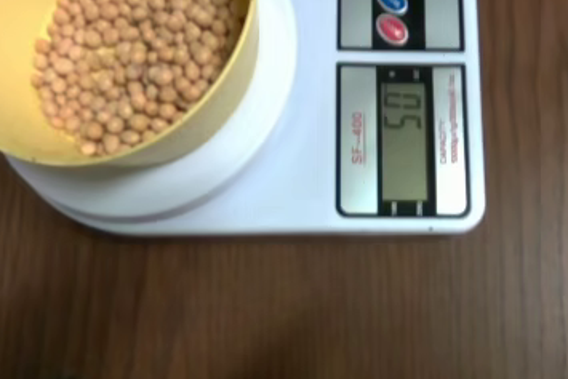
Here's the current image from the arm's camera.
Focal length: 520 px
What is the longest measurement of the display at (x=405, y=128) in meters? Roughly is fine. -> 0.05 m
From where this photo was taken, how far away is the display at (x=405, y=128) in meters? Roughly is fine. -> 0.22 m
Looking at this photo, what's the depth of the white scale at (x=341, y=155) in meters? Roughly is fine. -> 0.22 m
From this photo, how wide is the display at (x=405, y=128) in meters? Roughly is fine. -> 0.02 m
